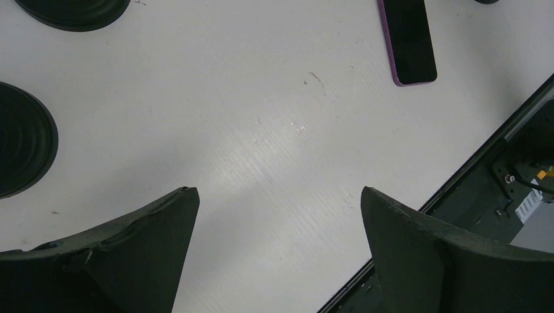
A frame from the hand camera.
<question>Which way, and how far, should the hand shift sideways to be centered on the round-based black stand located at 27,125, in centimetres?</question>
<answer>24.1 left</answer>
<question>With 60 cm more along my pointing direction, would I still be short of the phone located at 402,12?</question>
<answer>no</answer>
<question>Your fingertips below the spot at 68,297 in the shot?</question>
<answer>no</answer>
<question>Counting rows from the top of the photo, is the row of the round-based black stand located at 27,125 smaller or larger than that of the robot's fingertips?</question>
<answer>smaller</answer>
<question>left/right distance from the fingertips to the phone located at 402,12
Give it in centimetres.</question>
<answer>17.2 right</answer>
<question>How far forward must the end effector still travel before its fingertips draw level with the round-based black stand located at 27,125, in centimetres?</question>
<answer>11.3</answer>
